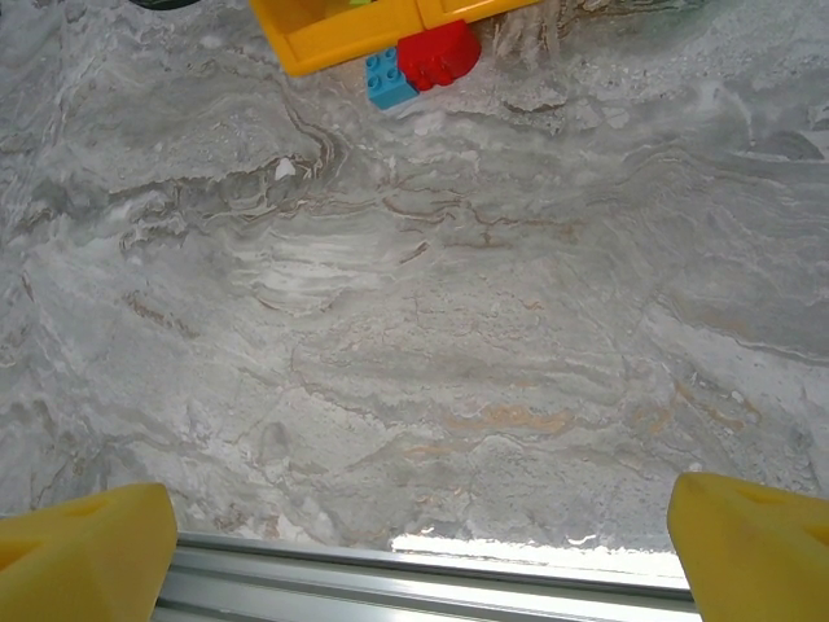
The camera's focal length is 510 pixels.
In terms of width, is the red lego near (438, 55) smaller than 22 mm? No
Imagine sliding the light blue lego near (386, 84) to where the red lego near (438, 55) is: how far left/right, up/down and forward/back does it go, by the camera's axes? Right 35 mm, up 6 mm and back 29 mm
